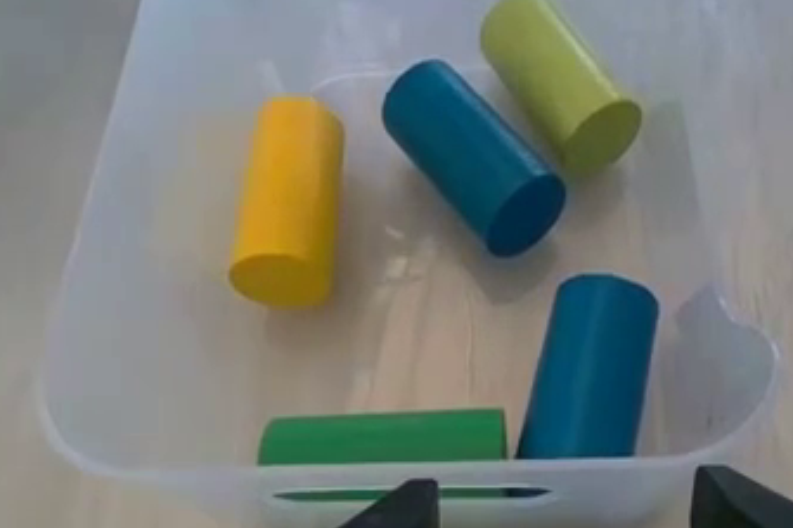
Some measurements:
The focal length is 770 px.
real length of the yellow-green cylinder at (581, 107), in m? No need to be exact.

0.06 meters

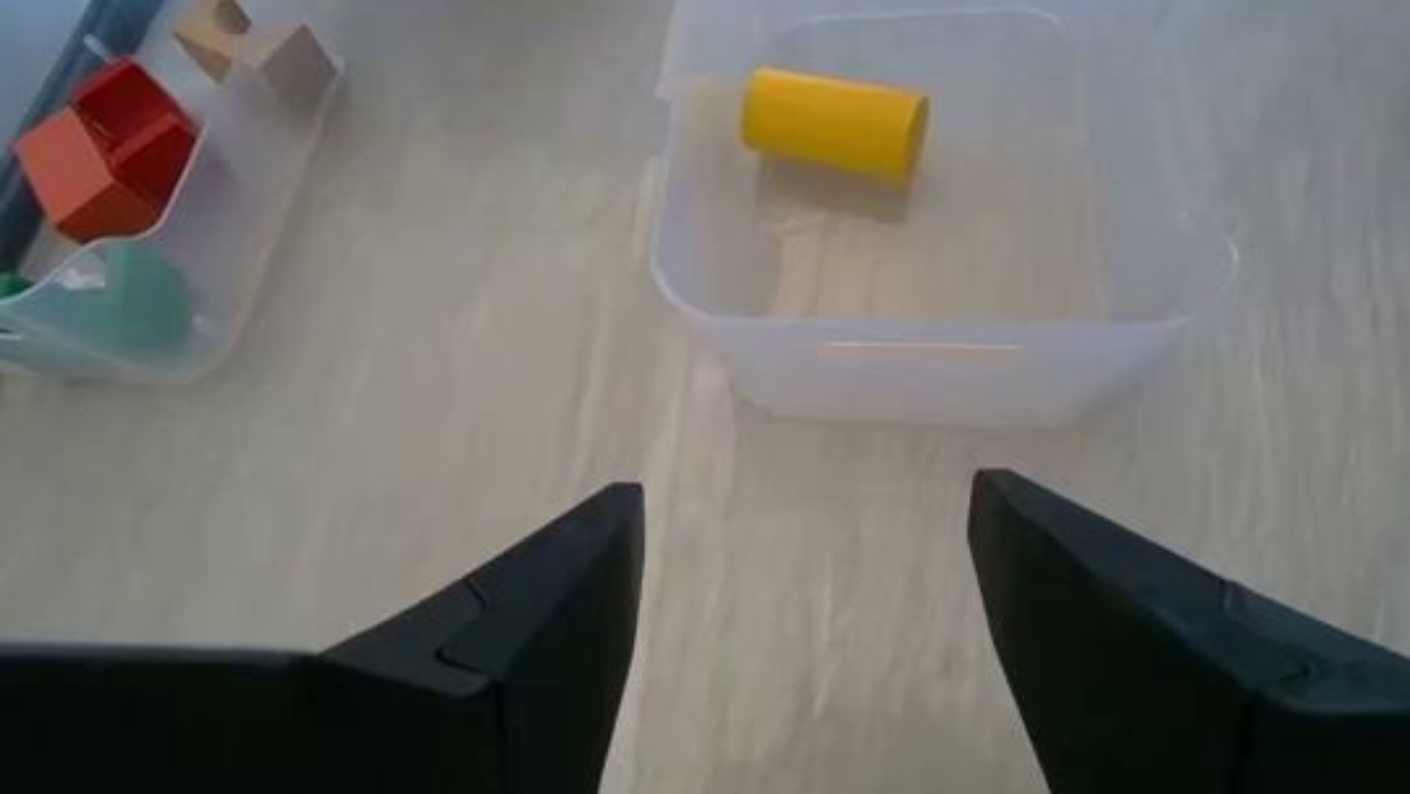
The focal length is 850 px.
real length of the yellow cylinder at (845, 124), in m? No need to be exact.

0.06 meters

